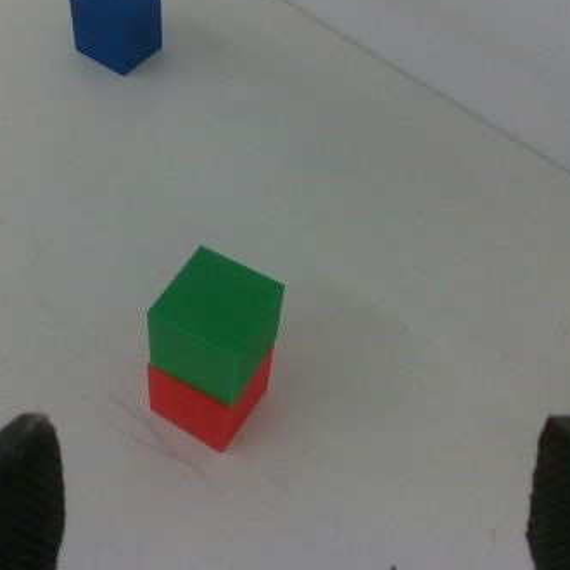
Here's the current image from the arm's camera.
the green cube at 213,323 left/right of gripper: left
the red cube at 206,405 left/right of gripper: left
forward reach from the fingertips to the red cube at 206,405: 25.9 cm
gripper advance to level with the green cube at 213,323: 24.3 cm
